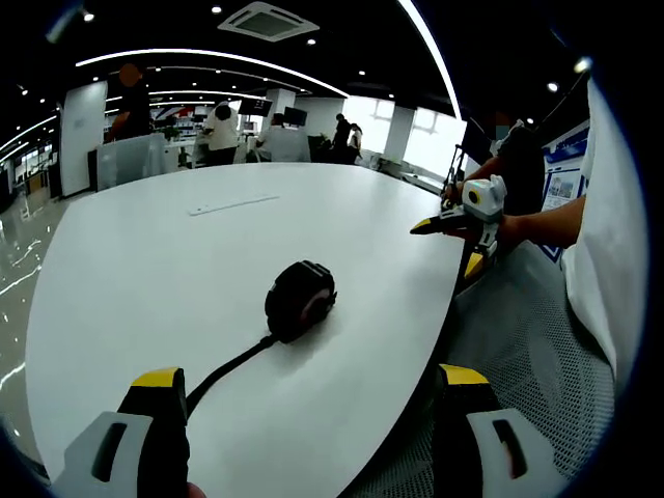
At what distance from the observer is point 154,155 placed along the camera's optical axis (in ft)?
2.998

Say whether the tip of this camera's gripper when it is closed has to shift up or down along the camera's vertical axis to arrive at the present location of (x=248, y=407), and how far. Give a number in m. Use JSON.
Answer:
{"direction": "down", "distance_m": 0.082}

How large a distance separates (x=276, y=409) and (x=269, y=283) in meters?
0.193

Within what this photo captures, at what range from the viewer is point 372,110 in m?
4.949

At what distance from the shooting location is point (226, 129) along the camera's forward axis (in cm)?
227.1

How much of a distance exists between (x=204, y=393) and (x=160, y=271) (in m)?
0.226

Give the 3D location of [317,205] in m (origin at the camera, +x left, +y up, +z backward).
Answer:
(0.003, 0.177, -0.673)

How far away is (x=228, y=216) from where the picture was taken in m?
0.507

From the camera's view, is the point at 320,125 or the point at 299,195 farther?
the point at 320,125

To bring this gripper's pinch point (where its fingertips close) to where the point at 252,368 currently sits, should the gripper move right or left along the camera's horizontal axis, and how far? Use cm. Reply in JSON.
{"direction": "left", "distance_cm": 7.5}

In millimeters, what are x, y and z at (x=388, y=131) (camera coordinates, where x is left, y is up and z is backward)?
(-1845, 3480, -4889)

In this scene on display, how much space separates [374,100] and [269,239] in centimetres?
650.1

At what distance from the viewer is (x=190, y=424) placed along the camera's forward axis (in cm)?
13.9

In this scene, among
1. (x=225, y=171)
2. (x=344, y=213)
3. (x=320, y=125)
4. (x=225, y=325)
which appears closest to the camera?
(x=225, y=325)

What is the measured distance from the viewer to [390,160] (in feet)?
15.372

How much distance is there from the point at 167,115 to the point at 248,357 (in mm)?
7582

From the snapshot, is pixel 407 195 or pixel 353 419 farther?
pixel 407 195

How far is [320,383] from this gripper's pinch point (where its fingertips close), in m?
0.121

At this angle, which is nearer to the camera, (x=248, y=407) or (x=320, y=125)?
(x=248, y=407)

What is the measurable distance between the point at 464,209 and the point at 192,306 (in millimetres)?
491

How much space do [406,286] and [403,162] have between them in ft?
17.630

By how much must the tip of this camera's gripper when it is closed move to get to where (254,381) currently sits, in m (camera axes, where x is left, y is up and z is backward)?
(0.070, -0.065, -0.084)

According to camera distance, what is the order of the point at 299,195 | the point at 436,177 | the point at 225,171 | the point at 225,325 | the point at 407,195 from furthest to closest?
the point at 436,177 → the point at 407,195 → the point at 225,171 → the point at 299,195 → the point at 225,325

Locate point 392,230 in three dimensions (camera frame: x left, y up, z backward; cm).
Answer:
(-21.9, 9.4, -62.6)

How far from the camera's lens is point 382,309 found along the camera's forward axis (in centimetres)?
32.9

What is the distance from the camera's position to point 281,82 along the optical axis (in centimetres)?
468.2

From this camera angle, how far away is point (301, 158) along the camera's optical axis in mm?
1911
